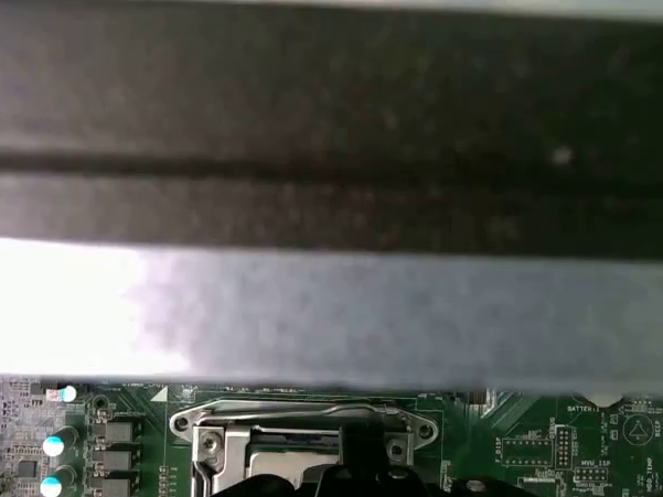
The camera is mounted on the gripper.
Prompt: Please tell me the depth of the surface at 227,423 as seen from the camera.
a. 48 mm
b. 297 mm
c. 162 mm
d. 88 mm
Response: c

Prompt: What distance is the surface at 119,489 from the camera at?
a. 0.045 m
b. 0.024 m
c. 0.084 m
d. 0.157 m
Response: d

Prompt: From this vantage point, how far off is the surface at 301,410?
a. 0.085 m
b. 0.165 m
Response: b

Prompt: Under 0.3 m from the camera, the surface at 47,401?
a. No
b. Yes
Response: b

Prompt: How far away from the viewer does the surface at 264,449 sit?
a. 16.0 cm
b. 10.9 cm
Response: a

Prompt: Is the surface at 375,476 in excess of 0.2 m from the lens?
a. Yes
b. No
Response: b

